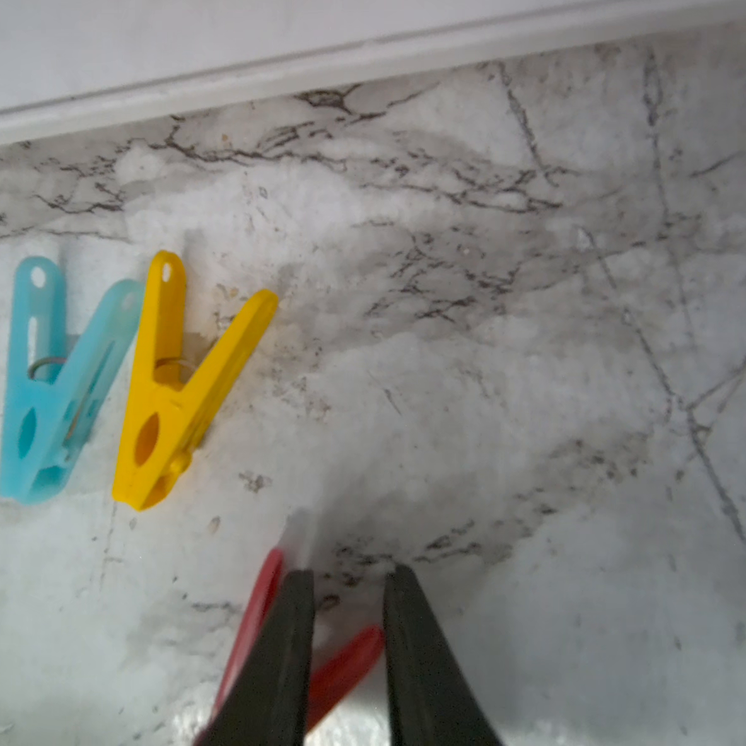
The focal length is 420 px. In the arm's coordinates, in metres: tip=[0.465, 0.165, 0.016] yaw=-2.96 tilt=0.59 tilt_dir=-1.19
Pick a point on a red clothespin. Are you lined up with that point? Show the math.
Red clothespin: pixel (342, 663)
Where the gripper would land: (352, 593)
Offset right in the picture ≈ -0.001 m
Offset up in the picture ≈ -0.013 m
Picture right, in the arm's axes = (cos(yaw), sin(yaw)) = (cos(-2.96), sin(-2.96)) = (-0.984, -0.181)
Picture up, in the arm's axes = (-sin(yaw), cos(yaw)) = (0.181, -0.984)
Move = offset right × picture right + offset up × picture up = -0.001 × (-0.984, -0.181) + (-0.013) × (0.181, -0.984) = (-0.001, 0.013) m
Goal = tip + move = (0.465, 0.165) + (-0.001, 0.013) = (0.464, 0.178) m
Distance to move = √((-0.001)² + 0.013²) = 0.013 m
Lined up (within 0.02 m)? 0.013 < 0.02, so yes
